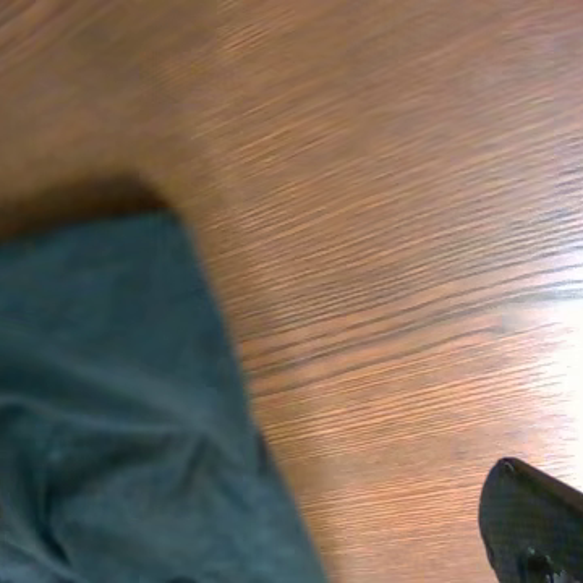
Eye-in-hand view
TCP approach distance the dark garment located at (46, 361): 0.140 metres.
the dark garment lateral offset from the fingertips: Left 0.092 metres.
